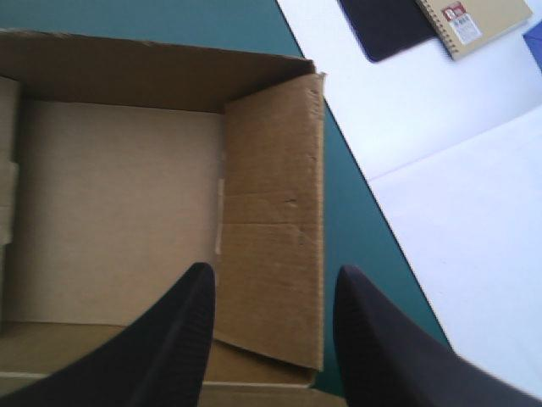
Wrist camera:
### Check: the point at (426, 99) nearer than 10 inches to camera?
no

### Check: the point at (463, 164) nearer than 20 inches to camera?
yes

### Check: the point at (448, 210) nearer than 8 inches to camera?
no

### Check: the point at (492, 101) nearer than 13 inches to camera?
no

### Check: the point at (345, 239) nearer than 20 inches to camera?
yes

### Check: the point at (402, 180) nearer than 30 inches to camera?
yes

